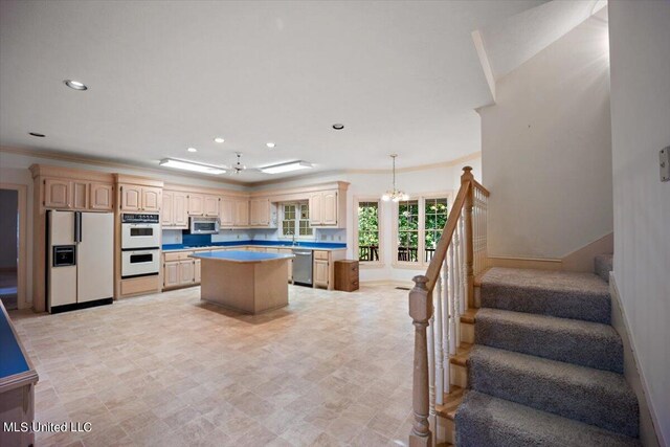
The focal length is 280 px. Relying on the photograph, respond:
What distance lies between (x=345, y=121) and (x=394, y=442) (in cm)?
330

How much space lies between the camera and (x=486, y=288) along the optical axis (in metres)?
2.20

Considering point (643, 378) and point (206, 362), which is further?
point (206, 362)

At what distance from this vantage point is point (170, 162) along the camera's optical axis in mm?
5340

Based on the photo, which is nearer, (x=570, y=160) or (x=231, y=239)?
(x=570, y=160)

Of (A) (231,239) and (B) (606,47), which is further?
(A) (231,239)

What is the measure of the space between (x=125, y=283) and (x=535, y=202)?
22.3 ft

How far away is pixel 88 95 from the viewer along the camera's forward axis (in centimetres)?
283

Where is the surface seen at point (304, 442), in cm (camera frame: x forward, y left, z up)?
(181, 20, -142)

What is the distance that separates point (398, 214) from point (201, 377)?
5197mm

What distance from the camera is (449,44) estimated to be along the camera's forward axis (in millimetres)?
2080

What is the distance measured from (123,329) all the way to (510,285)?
4701 millimetres

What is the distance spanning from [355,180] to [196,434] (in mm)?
5561

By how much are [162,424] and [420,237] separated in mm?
5574

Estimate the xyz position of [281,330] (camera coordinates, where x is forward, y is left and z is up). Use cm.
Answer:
(379, 73, -145)

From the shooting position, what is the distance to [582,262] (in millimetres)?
2695

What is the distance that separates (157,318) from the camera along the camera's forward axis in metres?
4.29

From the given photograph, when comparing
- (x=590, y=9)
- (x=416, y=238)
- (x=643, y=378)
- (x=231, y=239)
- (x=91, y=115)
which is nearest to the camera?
(x=643, y=378)

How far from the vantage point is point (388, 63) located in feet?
7.63

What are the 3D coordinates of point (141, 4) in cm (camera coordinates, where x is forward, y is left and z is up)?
(169, 117, 133)

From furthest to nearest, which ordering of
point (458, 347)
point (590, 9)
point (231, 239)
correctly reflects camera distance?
point (231, 239)
point (590, 9)
point (458, 347)

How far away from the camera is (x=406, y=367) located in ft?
9.05

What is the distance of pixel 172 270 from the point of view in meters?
6.16
